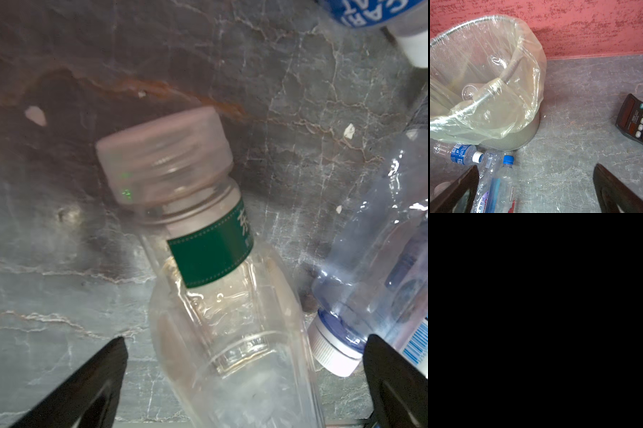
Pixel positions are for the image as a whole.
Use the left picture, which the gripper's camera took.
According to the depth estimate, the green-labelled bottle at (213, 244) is 0.076 m from the camera.
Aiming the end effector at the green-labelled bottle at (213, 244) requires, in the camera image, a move up.
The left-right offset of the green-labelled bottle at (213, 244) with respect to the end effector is 0.010 m to the left.
